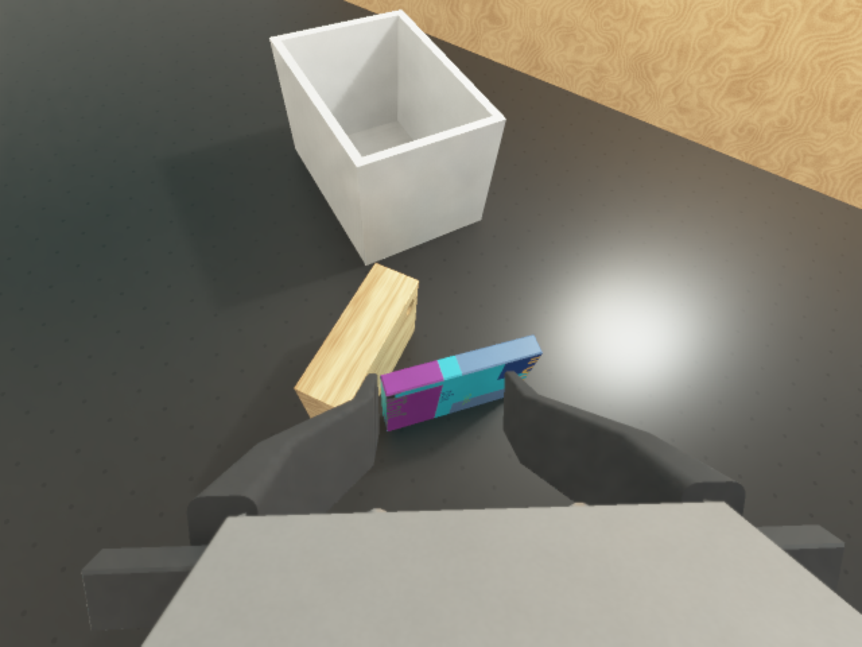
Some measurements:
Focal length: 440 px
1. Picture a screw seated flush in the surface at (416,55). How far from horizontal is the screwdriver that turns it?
0°.
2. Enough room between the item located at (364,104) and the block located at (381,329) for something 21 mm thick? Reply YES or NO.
YES.
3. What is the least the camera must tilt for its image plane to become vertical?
60°.
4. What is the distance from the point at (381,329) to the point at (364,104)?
229 mm.
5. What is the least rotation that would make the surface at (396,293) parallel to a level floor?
0°.
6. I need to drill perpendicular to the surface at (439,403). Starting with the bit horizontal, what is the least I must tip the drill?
0°.
